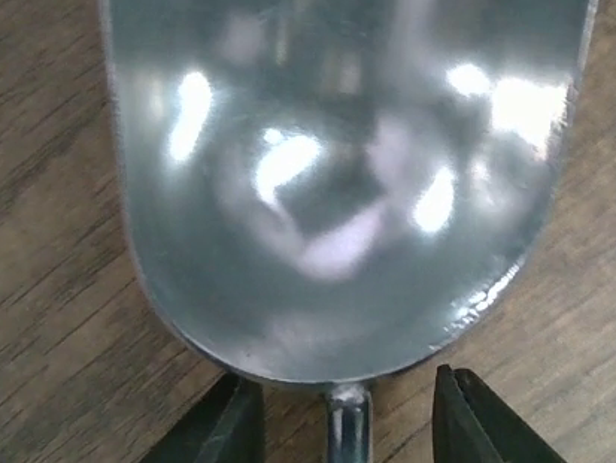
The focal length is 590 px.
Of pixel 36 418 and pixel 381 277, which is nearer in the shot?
pixel 381 277

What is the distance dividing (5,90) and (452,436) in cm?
10.2

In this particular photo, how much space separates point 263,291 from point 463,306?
0.029 m

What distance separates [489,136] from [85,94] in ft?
0.249

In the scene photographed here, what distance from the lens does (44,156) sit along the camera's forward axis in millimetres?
114

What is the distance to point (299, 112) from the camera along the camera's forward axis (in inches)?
3.73

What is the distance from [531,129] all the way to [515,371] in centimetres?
4.9

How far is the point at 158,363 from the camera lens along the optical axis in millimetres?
115

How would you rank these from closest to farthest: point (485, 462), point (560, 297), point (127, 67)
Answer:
1. point (485, 462)
2. point (127, 67)
3. point (560, 297)

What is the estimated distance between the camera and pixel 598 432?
0.112m

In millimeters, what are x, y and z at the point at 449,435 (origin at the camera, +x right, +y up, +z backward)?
(21, -30, -87)

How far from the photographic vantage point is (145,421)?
4.57 inches

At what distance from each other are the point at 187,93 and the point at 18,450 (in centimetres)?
7.7

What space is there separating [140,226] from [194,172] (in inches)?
0.45

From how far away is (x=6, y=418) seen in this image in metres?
0.117

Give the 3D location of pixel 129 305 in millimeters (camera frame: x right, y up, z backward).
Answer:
(-34, -14, -115)

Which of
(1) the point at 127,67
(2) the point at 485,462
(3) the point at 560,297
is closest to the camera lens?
(2) the point at 485,462

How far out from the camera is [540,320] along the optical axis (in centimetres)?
11.1

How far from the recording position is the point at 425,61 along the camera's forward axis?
0.307ft

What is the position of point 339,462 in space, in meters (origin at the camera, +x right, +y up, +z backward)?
(0.005, -0.036, -0.093)

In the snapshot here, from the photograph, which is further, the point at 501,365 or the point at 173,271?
the point at 501,365

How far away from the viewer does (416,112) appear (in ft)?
0.305
